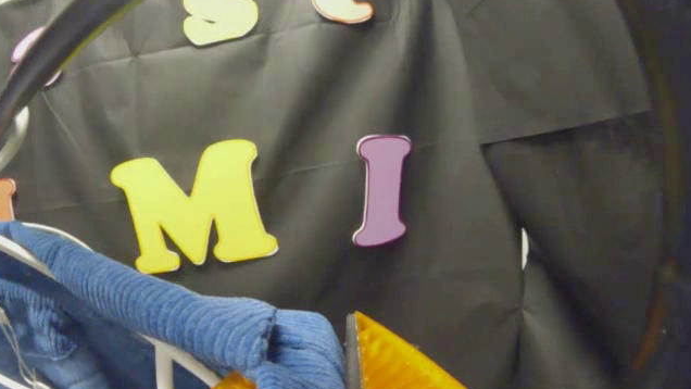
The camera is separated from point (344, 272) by 30.2in.
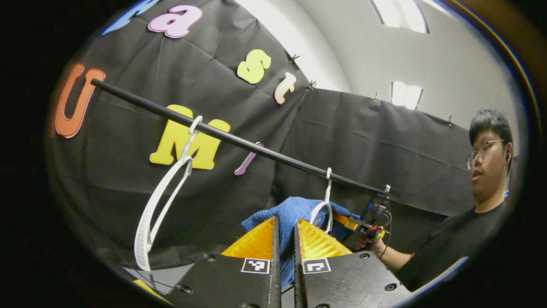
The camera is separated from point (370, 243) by 15.3in.
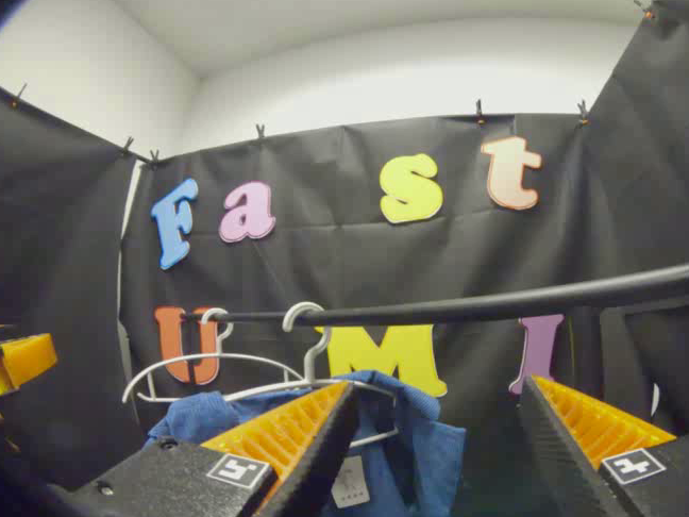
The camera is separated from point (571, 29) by 50.4in.
